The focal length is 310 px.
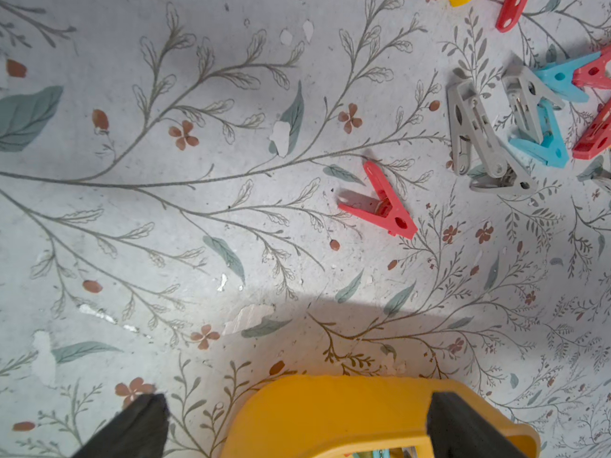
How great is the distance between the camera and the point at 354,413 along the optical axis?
178 millimetres

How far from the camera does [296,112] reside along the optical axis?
0.16m

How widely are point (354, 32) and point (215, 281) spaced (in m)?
0.14

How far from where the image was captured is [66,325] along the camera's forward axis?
5.70 inches

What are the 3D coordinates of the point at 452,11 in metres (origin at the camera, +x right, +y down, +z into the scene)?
(0.083, -0.114, 0.177)

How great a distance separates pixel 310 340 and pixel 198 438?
0.288 feet

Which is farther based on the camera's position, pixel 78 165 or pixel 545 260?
pixel 545 260

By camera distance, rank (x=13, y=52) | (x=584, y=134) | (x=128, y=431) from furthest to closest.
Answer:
(x=584, y=134)
(x=13, y=52)
(x=128, y=431)

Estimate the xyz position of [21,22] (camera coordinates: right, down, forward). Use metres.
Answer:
(-0.102, -0.069, 0.113)

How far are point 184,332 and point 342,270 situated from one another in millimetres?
97

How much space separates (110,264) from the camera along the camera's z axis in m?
0.15

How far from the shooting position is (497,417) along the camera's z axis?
0.23m

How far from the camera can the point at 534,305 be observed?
29.9 cm

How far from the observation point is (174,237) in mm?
155

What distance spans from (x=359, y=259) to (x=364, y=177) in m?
0.05

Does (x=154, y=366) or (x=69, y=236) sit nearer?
(x=69, y=236)

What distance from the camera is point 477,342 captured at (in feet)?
0.92

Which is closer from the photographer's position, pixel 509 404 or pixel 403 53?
pixel 403 53

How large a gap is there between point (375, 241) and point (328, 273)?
37 mm

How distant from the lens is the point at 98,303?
0.15 metres

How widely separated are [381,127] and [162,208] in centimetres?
12.4

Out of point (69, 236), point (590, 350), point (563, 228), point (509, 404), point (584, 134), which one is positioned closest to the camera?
point (69, 236)

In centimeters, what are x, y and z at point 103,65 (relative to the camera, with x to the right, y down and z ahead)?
(-8.0, -6.1, 12.6)
